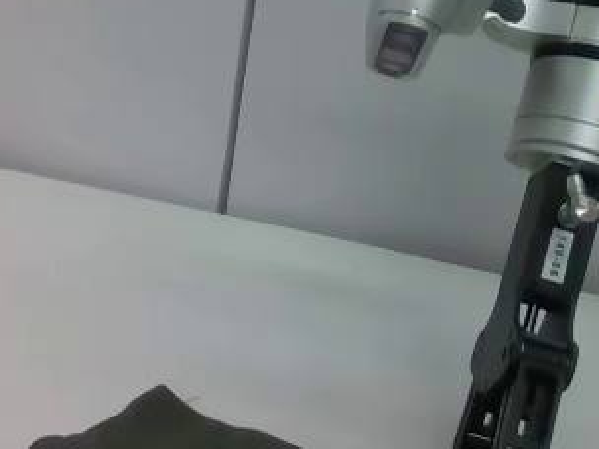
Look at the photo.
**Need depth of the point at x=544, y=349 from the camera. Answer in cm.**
46.4 centimetres

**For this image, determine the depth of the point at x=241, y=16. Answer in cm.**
79.8 centimetres

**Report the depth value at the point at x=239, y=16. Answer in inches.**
31.4 inches

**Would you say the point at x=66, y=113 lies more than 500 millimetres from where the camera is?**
yes

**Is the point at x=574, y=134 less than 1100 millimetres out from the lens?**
yes

